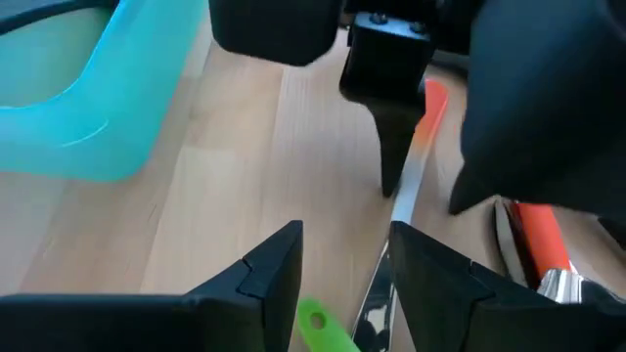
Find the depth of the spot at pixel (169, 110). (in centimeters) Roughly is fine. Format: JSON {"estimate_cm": 18}
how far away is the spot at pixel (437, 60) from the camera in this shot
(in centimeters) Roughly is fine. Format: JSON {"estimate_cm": 21}
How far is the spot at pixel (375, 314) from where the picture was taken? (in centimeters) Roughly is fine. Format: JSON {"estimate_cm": 14}
